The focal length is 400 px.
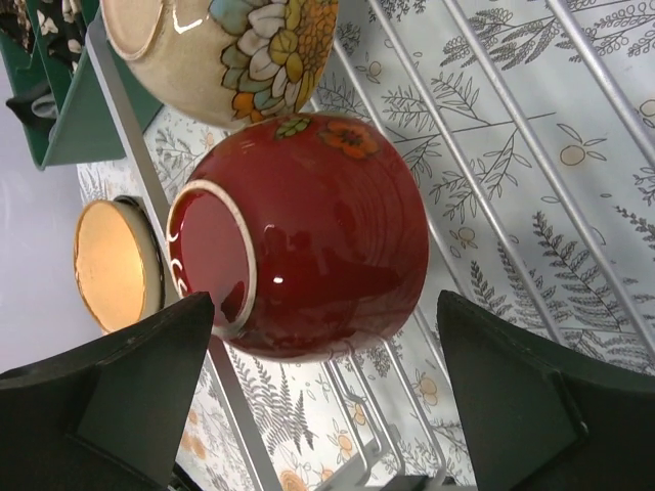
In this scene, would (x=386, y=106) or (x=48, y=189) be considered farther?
(x=48, y=189)

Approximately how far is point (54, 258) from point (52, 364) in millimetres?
652

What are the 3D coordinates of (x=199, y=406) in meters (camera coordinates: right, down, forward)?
(-0.142, 0.172, 0.440)

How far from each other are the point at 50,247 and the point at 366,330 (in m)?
0.637

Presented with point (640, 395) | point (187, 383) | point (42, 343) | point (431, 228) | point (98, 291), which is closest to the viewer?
point (640, 395)

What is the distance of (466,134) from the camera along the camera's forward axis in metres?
0.185

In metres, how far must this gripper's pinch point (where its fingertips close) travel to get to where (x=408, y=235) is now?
0.040

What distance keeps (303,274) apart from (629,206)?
0.124 m

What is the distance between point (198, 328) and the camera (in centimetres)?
13.3

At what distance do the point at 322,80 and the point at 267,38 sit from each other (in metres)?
0.085

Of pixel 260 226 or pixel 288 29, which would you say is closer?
pixel 260 226

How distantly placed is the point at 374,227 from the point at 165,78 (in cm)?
11.1

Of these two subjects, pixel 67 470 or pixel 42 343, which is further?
pixel 42 343

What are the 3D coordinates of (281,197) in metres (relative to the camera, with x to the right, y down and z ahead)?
(-0.015, -0.017, 0.133)

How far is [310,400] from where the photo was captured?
302mm

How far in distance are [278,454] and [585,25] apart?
1.168 ft

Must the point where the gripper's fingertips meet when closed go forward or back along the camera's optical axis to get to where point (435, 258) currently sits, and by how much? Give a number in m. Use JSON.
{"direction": "forward", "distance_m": 0.059}

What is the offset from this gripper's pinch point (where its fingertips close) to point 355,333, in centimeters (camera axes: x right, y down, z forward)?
(1.2, 1.3, 0.3)

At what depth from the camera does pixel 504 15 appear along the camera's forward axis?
0.542ft

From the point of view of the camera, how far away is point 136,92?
0.337 meters

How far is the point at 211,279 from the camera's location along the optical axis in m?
0.152

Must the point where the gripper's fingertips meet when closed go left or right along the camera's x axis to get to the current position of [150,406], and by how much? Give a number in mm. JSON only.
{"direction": "left", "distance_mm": 42}

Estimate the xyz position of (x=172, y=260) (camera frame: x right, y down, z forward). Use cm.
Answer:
(-6.5, 0.4, 16.8)

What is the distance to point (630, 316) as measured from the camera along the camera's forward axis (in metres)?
0.154

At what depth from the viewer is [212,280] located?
0.152 metres

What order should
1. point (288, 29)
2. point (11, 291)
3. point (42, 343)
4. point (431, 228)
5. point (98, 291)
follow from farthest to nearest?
point (42, 343) > point (11, 291) > point (98, 291) > point (431, 228) > point (288, 29)

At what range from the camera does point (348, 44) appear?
0.723 ft
